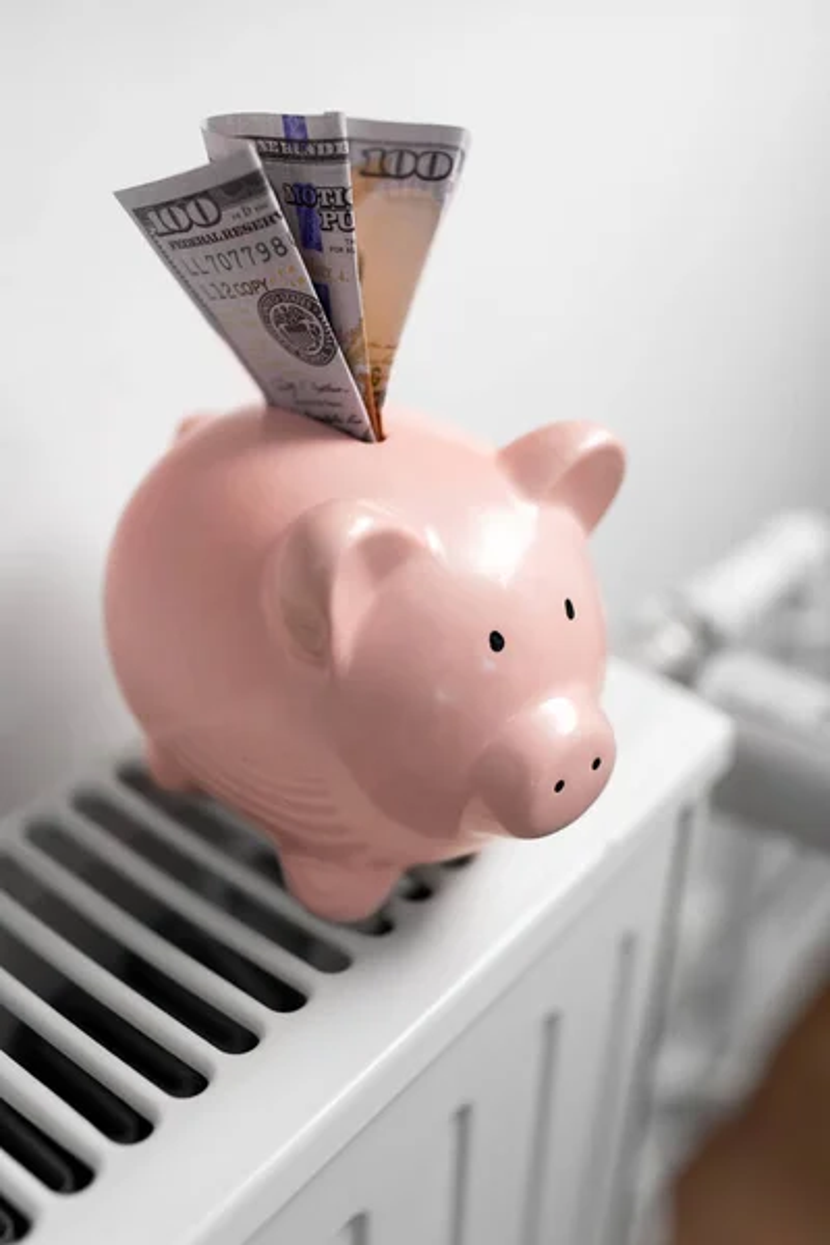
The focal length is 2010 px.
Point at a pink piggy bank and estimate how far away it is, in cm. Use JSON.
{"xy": [368, 638], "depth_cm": 37.4}
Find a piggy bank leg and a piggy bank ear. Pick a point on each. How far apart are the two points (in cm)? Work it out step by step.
Piggy bank leg: pixel (339, 887), depth ≈ 41.5 cm
Piggy bank ear: pixel (333, 575), depth ≈ 36.3 cm
Difference across the image ≈ 6.3 cm
Depth difference = 41.5 − 36.3 = 5.2 cm
Straight-line distance = √(difference across the image² + depth difference²) = √(6.3² + 5.2²) = 8.2 cm
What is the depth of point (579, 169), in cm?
57.8
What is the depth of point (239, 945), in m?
0.418
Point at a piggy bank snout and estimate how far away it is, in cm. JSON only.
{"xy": [546, 766], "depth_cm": 37.8}
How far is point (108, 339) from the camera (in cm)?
45.5
